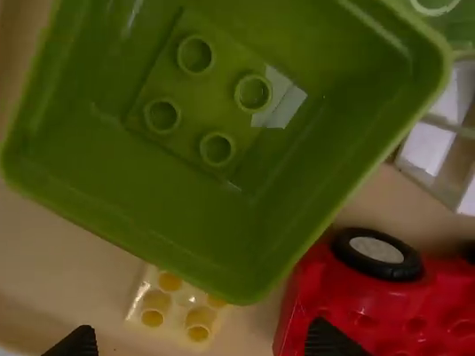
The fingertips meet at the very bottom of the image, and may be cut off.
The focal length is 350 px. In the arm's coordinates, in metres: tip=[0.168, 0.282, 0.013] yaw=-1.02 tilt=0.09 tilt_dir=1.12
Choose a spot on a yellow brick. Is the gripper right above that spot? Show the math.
Yellow brick: pixel (175, 310)
Going straight down, the gripper lands at: (205, 258)
Error right in the image ≈ -0.012 m
Error up in the image ≈ -0.017 m
Image right, in the arm's axes = (cos(yaw), sin(yaw)) = (cos(-1.02), sin(-1.02)) = (0.523, -0.852)
Image up, in the arm's axes = (-sin(yaw), cos(yaw)) = (0.852, 0.523)
Move = error right × image right + error up × image up = -0.012 × (0.523, -0.852) + (-0.017) × (0.852, 0.523) = (-0.021, 0.001) m
New position = tip + move = (0.168, 0.282) + (-0.021, 0.001) = (0.147, 0.283) m
Length of the move = √((-0.021)² + 0.001²) = 0.021 m
Lined up (within 0.02 m)? 0.021 ≥ 0.02, so no
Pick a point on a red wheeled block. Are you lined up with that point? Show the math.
Red wheeled block: pixel (377, 310)
Going straight down, the gripper lands at: (205, 258)
Error right in the image ≈ 0.058 m
Error up in the image ≈ -0.005 m
Image right, in the arm's axes = (cos(yaw), sin(yaw)) = (cos(-1.02), sin(-1.02)) = (0.523, -0.852)
Image up, in the arm's axes = (-sin(yaw), cos(yaw)) = (0.852, 0.523)
Move = error right × image right + error up × image up = 0.058 × (0.523, -0.852) + (-0.005) × (0.852, 0.523) = (0.026, -0.052) m
New position = tip + move = (0.168, 0.282) + (0.026, -0.052) = (0.194, 0.230) m
Length of the move = √(0.026² + (-0.052)²) = 0.058 m
Lined up (within 0.02 m)? 0.058 ≥ 0.02, so no
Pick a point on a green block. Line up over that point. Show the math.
Green block: pixel (200, 132)
Going straight down, the gripper lands at: (205, 258)
Error right in the image ≈ -0.001 m
Error up in the image ≈ 0.052 m
Image right, in the arm's axes = (cos(yaw), sin(yaw)) = (cos(-1.02), sin(-1.02)) = (0.523, -0.852)
Image up, in the arm's axes = (-sin(yaw), cos(yaw)) = (0.852, 0.523)
Move = error right × image right + error up × image up = -0.001 × (0.523, -0.852) + 0.052 × (0.852, 0.523) = (0.044, 0.028) m
New position = tip + move = (0.168, 0.282) + (0.044, 0.028) = (0.212, 0.310) m
Length of the move = √(0.044² + 0.028²) = 0.052 m
Lined up before the move (within 0.02 m)? 0.052 ≥ 0.02, so no
